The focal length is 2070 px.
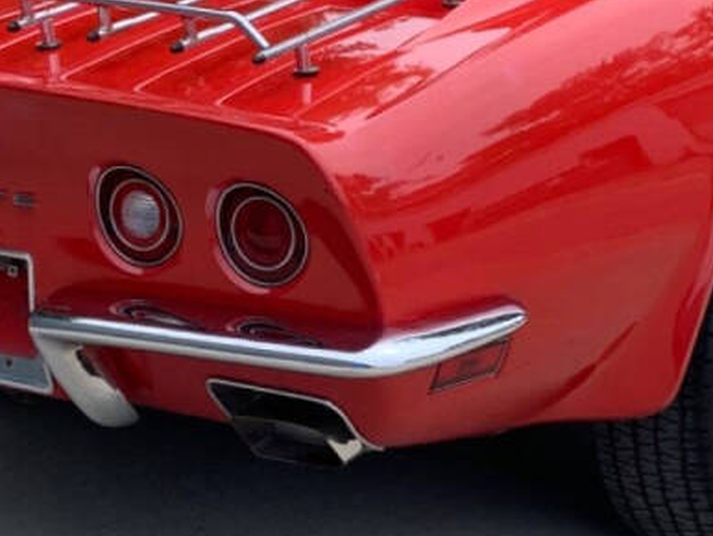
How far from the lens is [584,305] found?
334cm

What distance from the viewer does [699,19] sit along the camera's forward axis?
3.58m

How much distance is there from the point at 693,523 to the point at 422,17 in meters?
1.04

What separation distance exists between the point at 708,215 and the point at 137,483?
4.81 feet

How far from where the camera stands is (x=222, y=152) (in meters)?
3.09

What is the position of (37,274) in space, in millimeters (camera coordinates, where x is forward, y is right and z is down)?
(3390, -521, 10)

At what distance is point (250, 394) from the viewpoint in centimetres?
325

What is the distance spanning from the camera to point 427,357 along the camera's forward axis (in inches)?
120

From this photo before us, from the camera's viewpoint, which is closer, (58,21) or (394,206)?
(394,206)

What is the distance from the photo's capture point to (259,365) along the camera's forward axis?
310 centimetres

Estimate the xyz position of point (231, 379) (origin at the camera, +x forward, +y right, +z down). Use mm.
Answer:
(3224, -194, 174)

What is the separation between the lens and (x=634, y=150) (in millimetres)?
3385

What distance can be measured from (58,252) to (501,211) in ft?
2.38

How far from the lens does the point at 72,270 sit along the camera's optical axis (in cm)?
334

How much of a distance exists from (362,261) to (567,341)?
48cm

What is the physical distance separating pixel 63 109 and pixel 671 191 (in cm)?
101

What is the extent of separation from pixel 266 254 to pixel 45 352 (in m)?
0.45

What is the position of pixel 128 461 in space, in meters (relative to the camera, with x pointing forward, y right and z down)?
(4.49, -0.49, 0.42)

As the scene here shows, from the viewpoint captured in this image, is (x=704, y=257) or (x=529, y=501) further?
(x=529, y=501)

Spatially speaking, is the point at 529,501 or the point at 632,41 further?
the point at 529,501

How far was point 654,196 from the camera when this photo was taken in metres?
3.41
